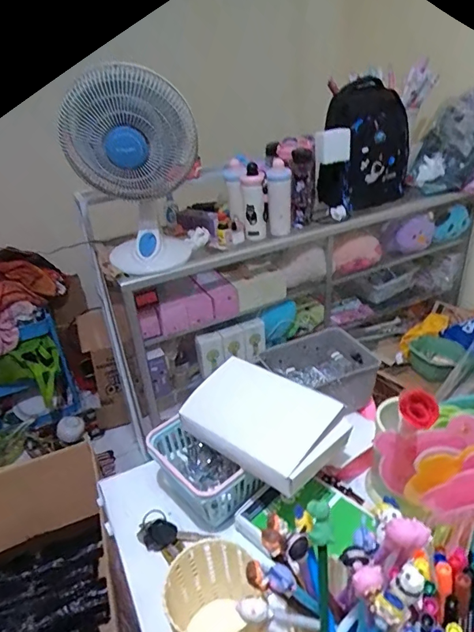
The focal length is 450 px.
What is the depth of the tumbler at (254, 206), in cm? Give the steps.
Opposite edges: (251, 162), (256, 241)
Actual size ≈ 24.8 cm
Apparent size = √((256 - 251)² + (241 - 162)²) = 79 px
Distance from the camera = focal length × actual size / apparent size = 450 × 24.8 / 79 = 141.3 cm
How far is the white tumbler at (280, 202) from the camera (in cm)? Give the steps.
Opposite edges: (277, 157), (277, 237)
Actual size ≈ 25.5 cm
Apparent size = 237 - 157 = 80 px
Distance from the camera = focal length × actual size / apparent size = 450 × 25.5 / 80 = 143.4 cm
